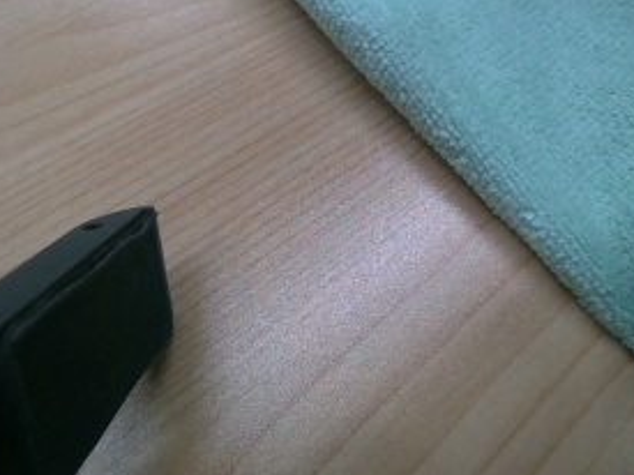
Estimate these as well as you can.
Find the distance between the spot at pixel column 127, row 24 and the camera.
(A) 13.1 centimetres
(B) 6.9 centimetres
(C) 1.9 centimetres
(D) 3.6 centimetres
A
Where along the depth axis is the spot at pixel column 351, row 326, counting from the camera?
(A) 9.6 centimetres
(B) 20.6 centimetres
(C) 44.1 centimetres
A
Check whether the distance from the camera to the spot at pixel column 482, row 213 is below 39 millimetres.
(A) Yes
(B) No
B
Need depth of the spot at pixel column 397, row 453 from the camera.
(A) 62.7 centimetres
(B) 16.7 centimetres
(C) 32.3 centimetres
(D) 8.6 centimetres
D
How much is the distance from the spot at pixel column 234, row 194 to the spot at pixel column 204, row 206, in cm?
0.7 centimetres
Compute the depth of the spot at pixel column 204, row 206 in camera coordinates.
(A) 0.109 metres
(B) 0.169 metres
A
